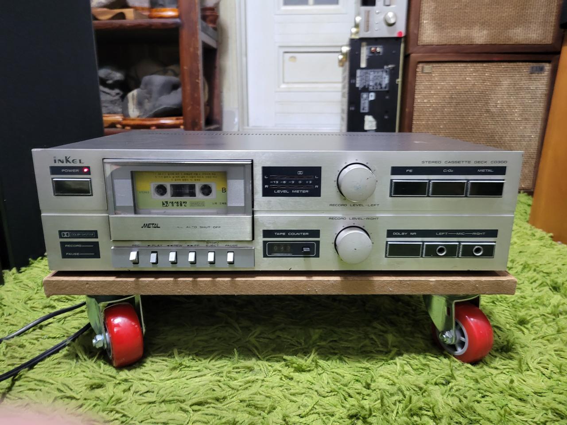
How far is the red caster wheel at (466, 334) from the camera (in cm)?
45.2
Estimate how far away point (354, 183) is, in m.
0.374
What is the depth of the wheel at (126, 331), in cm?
44.2
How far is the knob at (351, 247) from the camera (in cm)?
39.6
